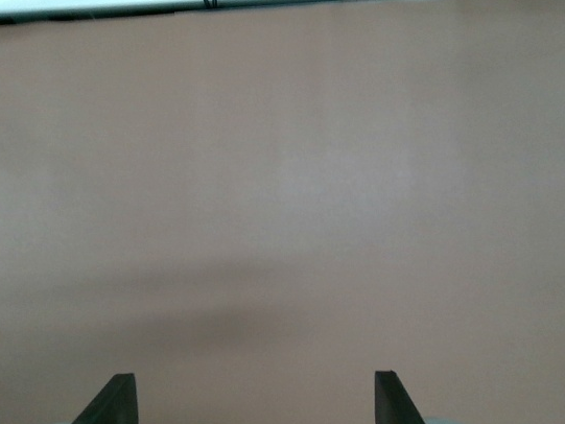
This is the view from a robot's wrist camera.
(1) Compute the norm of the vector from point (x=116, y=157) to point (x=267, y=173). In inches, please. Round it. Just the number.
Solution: 9
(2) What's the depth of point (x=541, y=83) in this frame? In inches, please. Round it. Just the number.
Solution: 24
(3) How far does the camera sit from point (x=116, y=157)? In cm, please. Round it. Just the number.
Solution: 61
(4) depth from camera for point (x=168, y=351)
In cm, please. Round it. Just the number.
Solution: 60
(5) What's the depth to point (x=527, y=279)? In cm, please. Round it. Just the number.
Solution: 61
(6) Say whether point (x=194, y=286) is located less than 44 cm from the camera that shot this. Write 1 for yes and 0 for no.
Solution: 0
